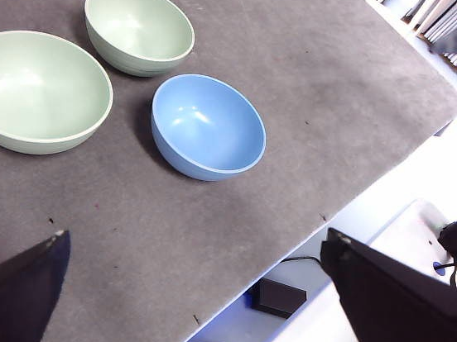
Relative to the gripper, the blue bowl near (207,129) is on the right.
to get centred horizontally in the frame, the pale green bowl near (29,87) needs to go right.
